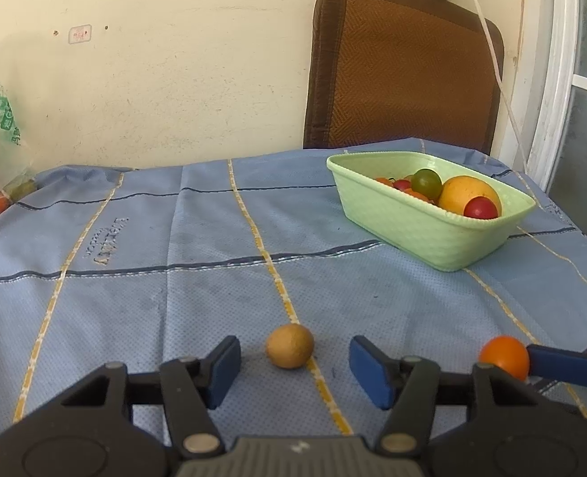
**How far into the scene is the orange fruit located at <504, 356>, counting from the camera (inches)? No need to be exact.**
5 inches, roughly.

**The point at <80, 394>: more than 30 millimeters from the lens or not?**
Yep

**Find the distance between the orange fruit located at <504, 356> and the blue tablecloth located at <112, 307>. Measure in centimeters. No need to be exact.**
I'd say 23 centimeters.

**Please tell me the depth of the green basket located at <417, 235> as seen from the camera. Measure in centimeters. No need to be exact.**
Depth: 24 centimeters.

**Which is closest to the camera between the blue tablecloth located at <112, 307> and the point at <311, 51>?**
The blue tablecloth located at <112, 307> is closest.

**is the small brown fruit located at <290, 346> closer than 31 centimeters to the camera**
Yep

